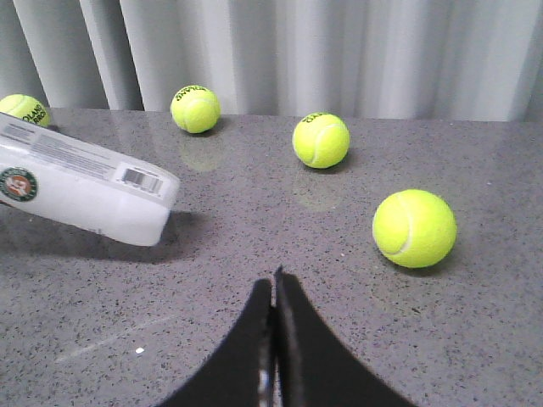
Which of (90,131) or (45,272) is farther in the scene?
(90,131)

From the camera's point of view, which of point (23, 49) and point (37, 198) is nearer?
point (37, 198)

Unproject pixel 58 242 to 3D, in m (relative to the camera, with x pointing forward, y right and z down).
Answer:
(0.422, -0.210, 0.048)

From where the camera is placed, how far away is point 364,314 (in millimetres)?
329

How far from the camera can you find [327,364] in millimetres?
73

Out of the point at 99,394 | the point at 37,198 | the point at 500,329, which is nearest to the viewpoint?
the point at 99,394

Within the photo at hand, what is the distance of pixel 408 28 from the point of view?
0.564 m

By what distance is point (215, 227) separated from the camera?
0.428 metres

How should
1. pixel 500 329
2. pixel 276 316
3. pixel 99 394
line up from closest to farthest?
1. pixel 276 316
2. pixel 99 394
3. pixel 500 329

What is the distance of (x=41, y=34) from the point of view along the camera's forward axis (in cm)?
66.4

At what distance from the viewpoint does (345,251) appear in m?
0.389

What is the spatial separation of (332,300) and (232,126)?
362 mm

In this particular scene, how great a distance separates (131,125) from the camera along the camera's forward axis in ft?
2.129

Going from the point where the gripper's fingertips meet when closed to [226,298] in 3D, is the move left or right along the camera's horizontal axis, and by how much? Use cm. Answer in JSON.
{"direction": "left", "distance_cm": 3.8}

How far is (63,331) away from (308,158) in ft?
0.991

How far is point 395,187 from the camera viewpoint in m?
0.474

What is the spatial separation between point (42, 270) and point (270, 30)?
0.439m

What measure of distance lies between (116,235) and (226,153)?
0.759 ft

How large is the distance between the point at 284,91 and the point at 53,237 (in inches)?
15.83

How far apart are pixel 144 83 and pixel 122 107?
66 mm

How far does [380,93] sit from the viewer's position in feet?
2.088

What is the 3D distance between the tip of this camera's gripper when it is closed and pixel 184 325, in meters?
0.234

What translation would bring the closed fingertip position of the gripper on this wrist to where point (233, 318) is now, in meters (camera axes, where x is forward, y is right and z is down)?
(0.215, -0.031, 0.067)

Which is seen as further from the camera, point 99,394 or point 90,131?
point 90,131

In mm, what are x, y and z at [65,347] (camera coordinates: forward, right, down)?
(319, -153, 116)

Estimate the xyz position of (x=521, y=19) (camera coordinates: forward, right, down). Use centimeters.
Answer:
(52.9, 31.7, -22.0)

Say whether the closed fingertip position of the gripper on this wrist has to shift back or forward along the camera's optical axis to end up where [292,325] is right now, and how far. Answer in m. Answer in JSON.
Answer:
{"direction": "back", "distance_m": 0.030}
